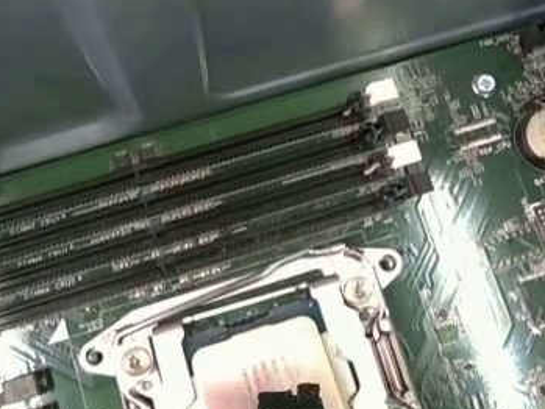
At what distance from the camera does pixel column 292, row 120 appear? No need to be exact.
Around 8 inches.
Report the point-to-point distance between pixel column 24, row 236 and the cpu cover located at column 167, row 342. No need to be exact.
About 2 inches, straight-line.
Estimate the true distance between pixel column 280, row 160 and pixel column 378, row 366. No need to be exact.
They're about 3 inches apart.
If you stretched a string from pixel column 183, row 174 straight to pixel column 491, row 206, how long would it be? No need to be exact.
Around 4 inches, point to point.
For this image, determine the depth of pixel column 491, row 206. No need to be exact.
Pixel column 491, row 206 sits about 8 inches away.
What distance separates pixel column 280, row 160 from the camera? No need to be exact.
It's 8 inches away.
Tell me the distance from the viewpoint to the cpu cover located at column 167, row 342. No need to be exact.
That's 7 inches.
